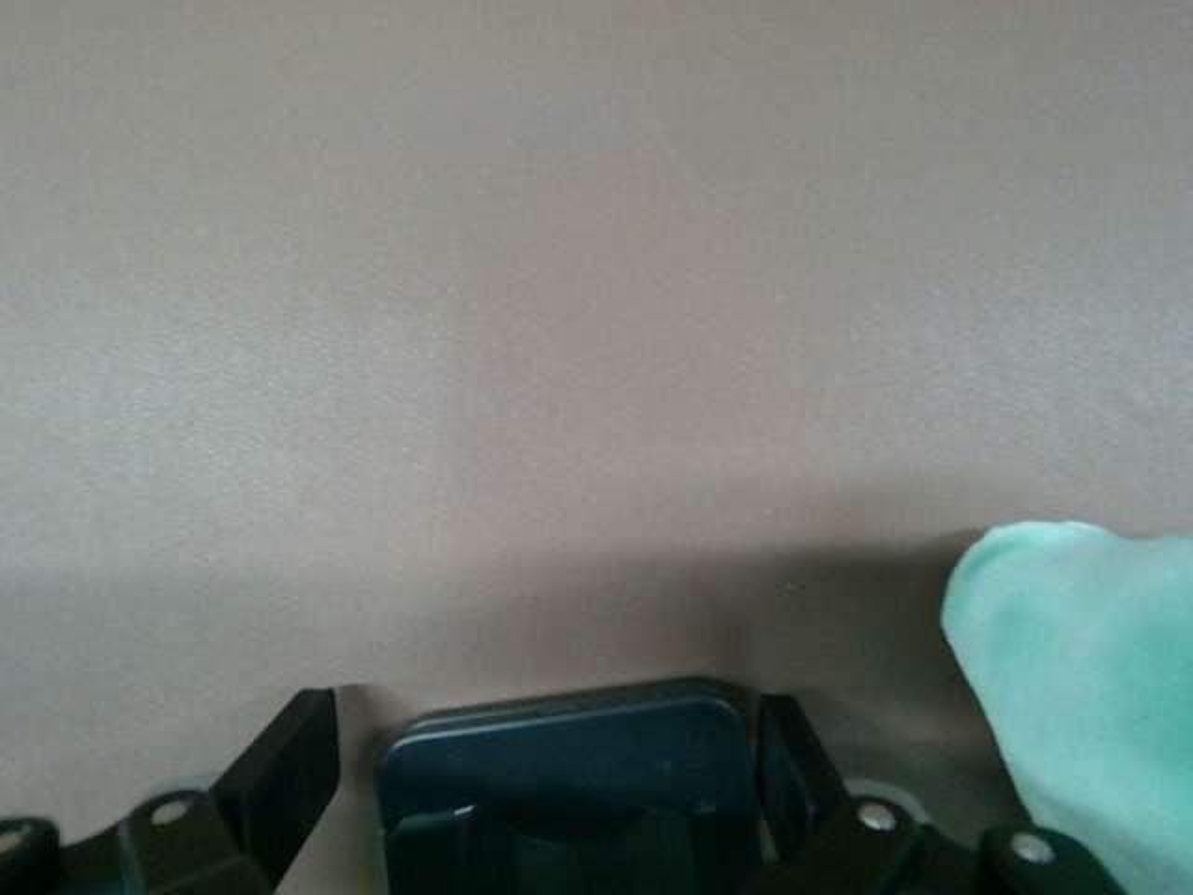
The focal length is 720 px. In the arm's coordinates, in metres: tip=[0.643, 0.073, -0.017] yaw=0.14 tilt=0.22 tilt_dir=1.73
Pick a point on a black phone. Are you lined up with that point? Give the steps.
Black phone: at (562, 765)
Where the gripper would land: (553, 712)
Gap right in the picture ≈ 0.003 m
Gap up in the picture ≈ -0.005 m
Picture right, in the arm's axes = (cos(yaw), sin(yaw)) = (cos(0.14), sin(0.14)) = (0.990, 0.140)
Picture up, in the arm's axes = (-sin(yaw), cos(yaw)) = (-0.140, 0.990)
Move = gap right × picture right + gap up × picture up = 0.003 × (0.990, 0.140) + (-0.005) × (-0.140, 0.990) = (0.004, -0.005) m
Goal = tip + move = (0.643, 0.073) + (0.004, -0.005) = (0.647, 0.068) m
Distance to move = √(0.004² + (-0.005)²) = 0.006 m
Lined up (within 0.02 m)? 0.006 < 0.02, so yes
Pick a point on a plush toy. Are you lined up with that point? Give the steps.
Plush toy: at (1082, 674)
Where the gripper would land: (553, 712)
Gap right in the picture ≈ 0.085 m
Gap up in the picture ≈ 0.019 m
Picture right, in the arm's axes = (cos(yaw), sin(yaw)) = (cos(0.14), sin(0.14)) = (0.990, 0.140)
Picture up, in the arm's axes = (-sin(yaw), cos(yaw)) = (-0.140, 0.990)
Move = gap right × picture right + gap up × picture up = 0.085 × (0.990, 0.140) + 0.019 × (-0.140, 0.990) = (0.081, 0.031) m
Goal = tip + move = (0.643, 0.073) + (0.081, 0.031) = (0.724, 0.104) m
Distance to move = √(0.081² + 0.031²) = 0.087 m
Lined up (within 0.02 m)? 0.087 ≥ 0.02, so no
